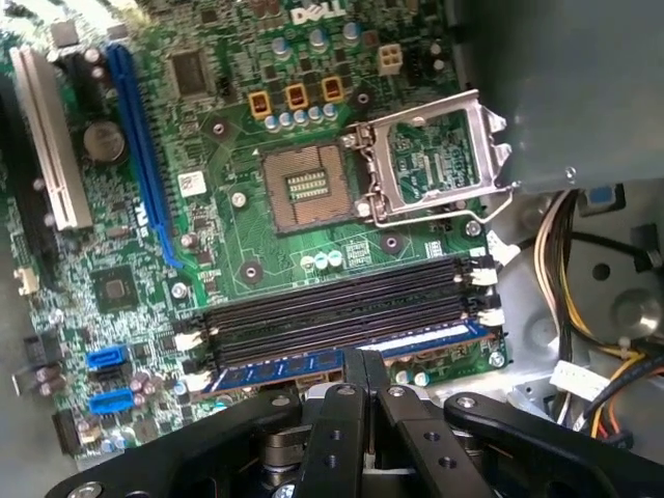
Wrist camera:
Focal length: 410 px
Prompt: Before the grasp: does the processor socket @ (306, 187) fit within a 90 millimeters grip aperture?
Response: yes

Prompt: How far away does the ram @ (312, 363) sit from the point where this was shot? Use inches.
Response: about 8 inches

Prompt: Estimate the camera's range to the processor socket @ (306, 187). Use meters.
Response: about 0.21 meters

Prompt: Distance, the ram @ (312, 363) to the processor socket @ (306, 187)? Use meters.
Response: about 0.09 meters

